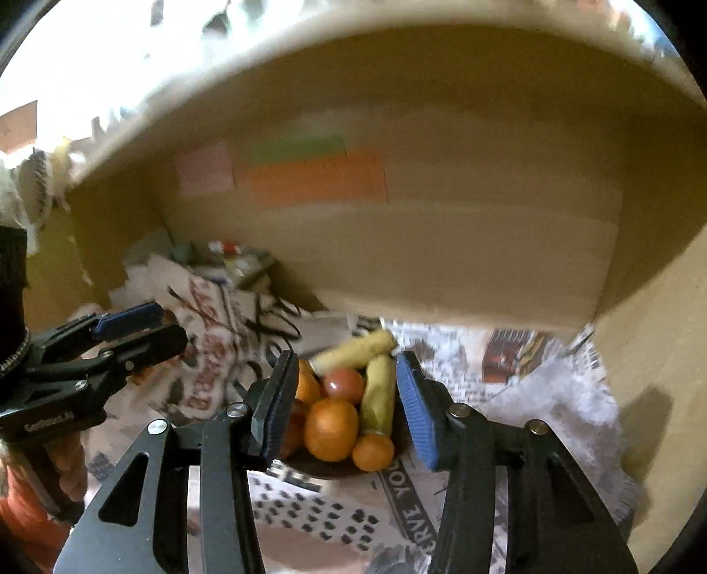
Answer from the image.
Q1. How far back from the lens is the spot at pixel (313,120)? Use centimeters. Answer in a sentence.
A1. The depth of the spot at pixel (313,120) is 29.2 centimeters.

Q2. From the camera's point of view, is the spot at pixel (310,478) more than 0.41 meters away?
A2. No

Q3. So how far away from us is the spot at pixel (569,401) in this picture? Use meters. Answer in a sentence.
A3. Looking through the camera, the spot at pixel (569,401) is about 0.243 meters away.

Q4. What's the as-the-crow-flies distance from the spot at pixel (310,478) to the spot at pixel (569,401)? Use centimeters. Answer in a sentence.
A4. distance from the spot at pixel (310,478) to the spot at pixel (569,401) is roughly 32.8 centimeters

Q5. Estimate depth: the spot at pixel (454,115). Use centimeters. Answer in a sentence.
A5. The spot at pixel (454,115) lies at roughly 23.5 centimeters from the camera.

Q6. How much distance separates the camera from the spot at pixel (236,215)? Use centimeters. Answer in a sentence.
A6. From the viewpoint of this photo, the spot at pixel (236,215) is 41.0 centimeters away.

